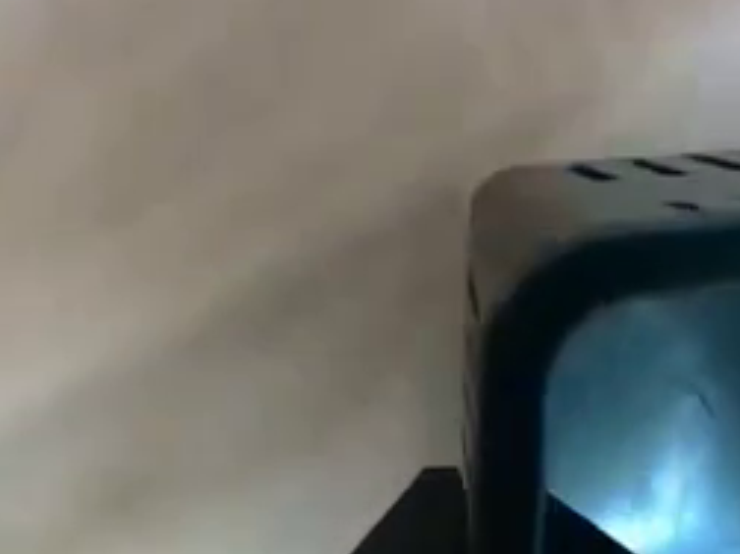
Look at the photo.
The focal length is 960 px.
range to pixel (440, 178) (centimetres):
11.3
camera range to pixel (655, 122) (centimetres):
11.5
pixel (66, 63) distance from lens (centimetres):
9.9
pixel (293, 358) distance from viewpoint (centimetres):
11.9
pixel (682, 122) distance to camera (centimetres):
11.5
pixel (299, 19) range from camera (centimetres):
10.2
